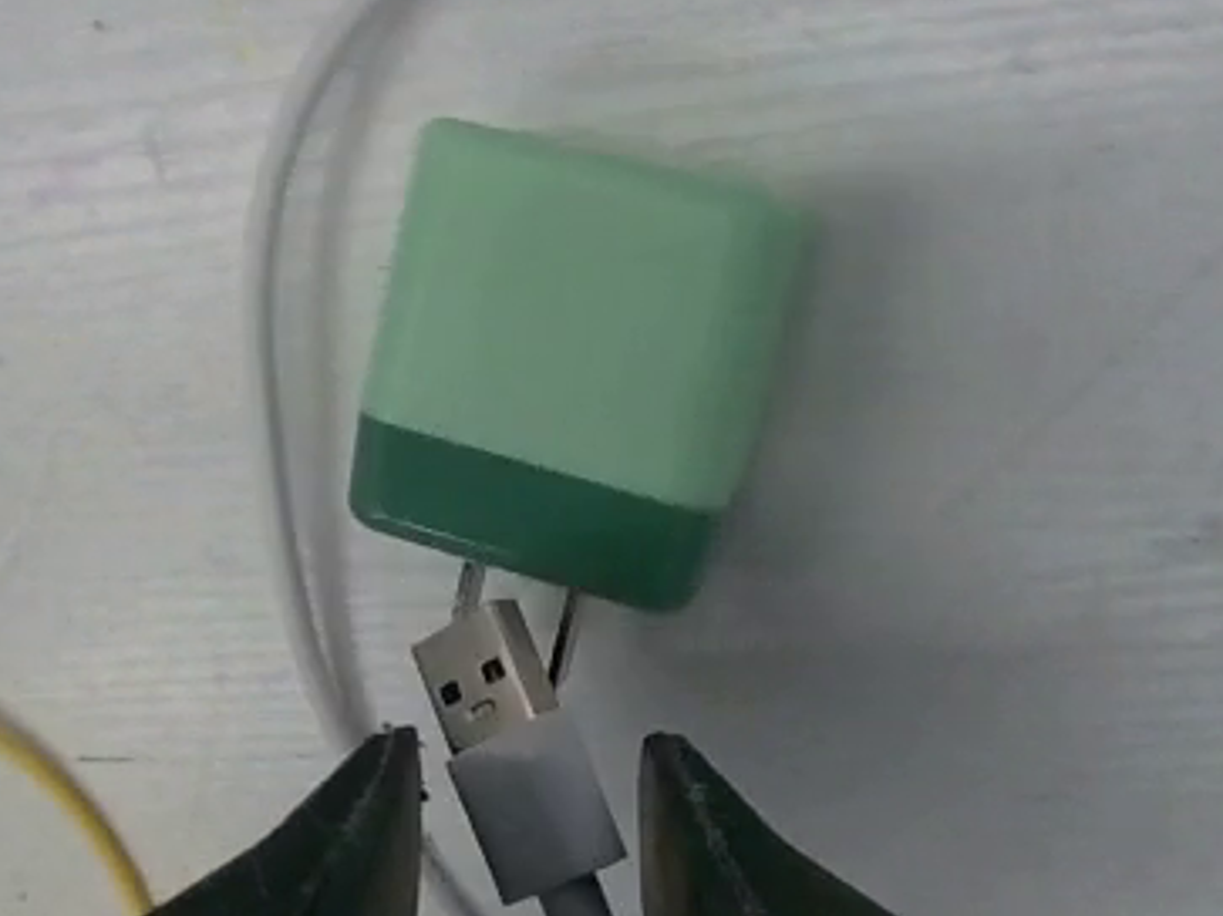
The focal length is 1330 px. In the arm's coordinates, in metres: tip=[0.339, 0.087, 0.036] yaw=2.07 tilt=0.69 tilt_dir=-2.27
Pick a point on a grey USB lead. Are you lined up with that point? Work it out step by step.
Grey USB lead: pixel (507, 695)
Spot straight below the gripper: (526, 766)
Offset right in the picture ≈ 0.000 m
Offset up in the picture ≈ 0.011 m
Picture right, in the arm's axes = (cos(yaw), sin(yaw)) = (cos(2.07), sin(2.07)) = (-0.479, 0.878)
Picture up, in the arm's axes = (-sin(yaw), cos(yaw)) = (-0.878, -0.479)
Move = offset right * picture right + offset up * picture up = 0.000 * (-0.479, 0.878) + 0.011 * (-0.878, -0.479) = (-0.010, -0.005) m
Target = tip + move = (0.339, 0.087) + (-0.010, -0.005) = (0.329, 0.082) m
Length of the move = sqrt((-0.010)^2 + (-0.005)^2) = 0.011 m
Lined up (within 0.02 m)? 0.011 < 0.02, so yes
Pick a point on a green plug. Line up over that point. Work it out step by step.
Green plug: pixel (581, 368)
Spot straight below the gripper: (526, 766)
Offset right in the picture ≈ 0.007 m
Offset up in the picture ≈ 0.044 m
Picture right, in the arm's axes = (cos(yaw), sin(yaw)) = (cos(2.07), sin(2.07)) = (-0.479, 0.878)
Picture up, in the arm's axes = (-sin(yaw), cos(yaw)) = (-0.878, -0.479)
Move = offset right * picture right + offset up * picture up = 0.007 * (-0.479, 0.878) + 0.044 * (-0.878, -0.479) = (-0.042, -0.015) m
Target = tip + move = (0.339, 0.087) + (-0.042, -0.015) = (0.297, 0.072) m
Length of the move = sqrt((-0.042)^2 + (-0.015)^2) = 0.045 m
Lined up to begin with (within 0.02 m)? 0.045 >= 0.02, so no
